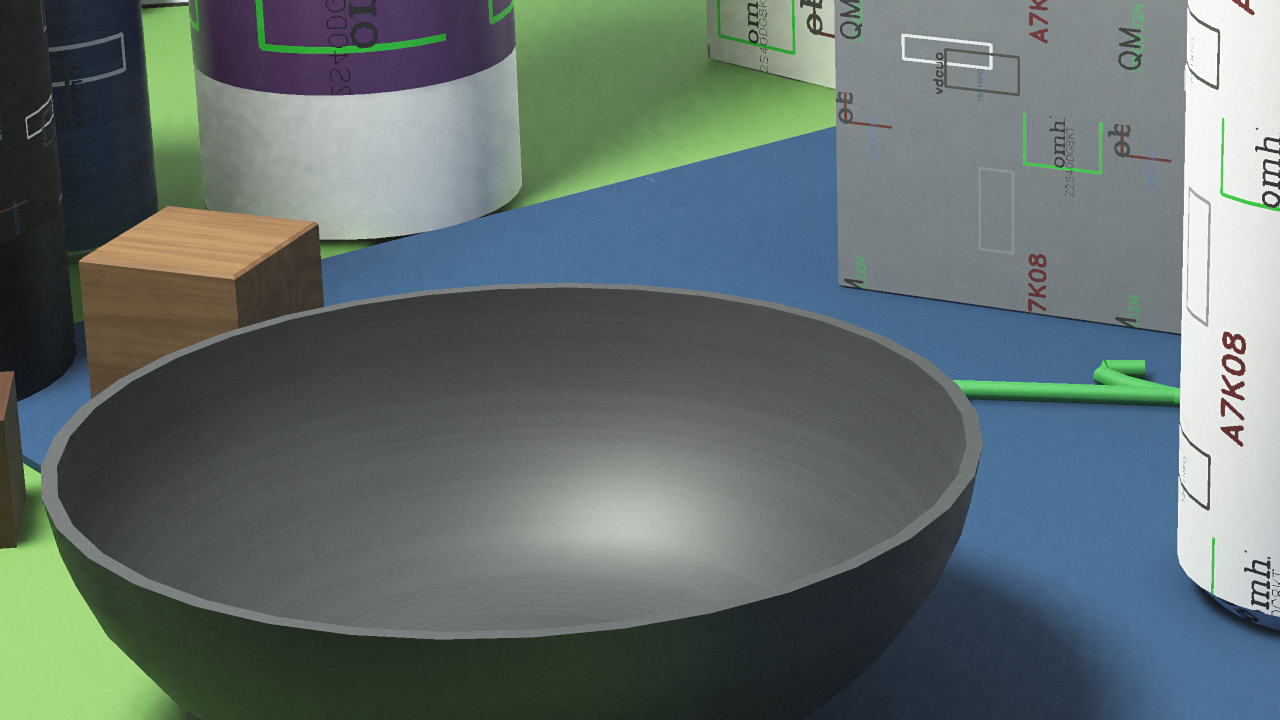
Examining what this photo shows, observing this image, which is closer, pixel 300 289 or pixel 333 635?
pixel 333 635

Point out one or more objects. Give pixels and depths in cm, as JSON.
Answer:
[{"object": "bowl", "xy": [516, 507], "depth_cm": 77.3}]

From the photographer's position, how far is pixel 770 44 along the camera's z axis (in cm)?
112.4

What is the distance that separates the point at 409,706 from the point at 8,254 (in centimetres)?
28.1

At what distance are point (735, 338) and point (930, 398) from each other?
5.9 centimetres

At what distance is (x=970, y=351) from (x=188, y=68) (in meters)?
0.35

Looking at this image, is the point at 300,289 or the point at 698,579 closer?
the point at 698,579

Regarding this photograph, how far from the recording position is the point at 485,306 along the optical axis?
0.78 m

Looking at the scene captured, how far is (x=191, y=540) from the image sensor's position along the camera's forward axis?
73.9 centimetres

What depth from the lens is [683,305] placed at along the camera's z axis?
77.3 cm

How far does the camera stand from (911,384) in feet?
2.40

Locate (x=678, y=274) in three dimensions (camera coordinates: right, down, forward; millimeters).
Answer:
(10, -22, 954)

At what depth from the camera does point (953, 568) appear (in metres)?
0.78

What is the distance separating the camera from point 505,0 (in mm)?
999

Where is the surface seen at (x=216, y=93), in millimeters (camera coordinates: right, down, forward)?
(-113, -71, 993)

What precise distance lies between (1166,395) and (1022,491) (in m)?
0.06

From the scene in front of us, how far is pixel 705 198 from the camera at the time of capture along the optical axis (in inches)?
39.83

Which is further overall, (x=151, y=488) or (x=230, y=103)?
(x=230, y=103)
